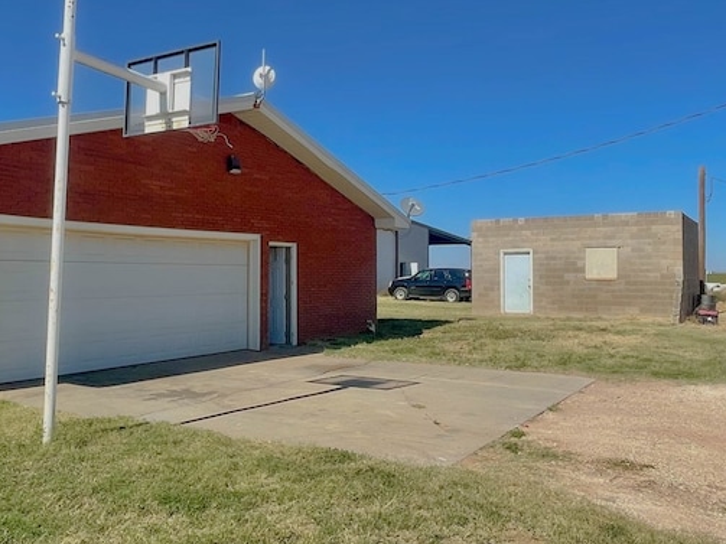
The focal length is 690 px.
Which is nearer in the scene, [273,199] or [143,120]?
[143,120]

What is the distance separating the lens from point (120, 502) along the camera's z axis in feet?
15.1

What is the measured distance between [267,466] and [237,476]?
0.32 metres

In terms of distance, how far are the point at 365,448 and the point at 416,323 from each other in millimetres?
13677

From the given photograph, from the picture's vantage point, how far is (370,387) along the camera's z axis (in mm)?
9643

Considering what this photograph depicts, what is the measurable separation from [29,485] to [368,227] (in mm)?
12757

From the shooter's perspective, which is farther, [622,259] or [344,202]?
[622,259]

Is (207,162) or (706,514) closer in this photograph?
(706,514)

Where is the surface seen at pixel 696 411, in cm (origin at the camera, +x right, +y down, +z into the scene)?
(392, 164, 837)

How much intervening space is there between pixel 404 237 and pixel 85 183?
33826 millimetres

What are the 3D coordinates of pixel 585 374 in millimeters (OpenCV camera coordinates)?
(3546, 1633, 11272)

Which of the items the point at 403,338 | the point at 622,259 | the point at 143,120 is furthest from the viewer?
the point at 622,259

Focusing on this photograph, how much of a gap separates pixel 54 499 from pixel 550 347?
1153 centimetres

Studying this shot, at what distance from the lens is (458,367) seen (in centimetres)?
1185

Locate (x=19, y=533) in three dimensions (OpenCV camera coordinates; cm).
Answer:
(-204, 155, 408)

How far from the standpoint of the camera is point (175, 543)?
3.97 meters

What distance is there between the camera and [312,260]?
15.1 meters

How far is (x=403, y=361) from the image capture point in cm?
1256

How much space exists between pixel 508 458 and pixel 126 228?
720cm

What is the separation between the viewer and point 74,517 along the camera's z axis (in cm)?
435

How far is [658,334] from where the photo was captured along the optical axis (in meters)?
17.4

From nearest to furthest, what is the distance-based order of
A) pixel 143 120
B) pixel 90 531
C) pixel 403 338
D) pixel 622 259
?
pixel 90 531 < pixel 143 120 < pixel 403 338 < pixel 622 259

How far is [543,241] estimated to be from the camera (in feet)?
77.2
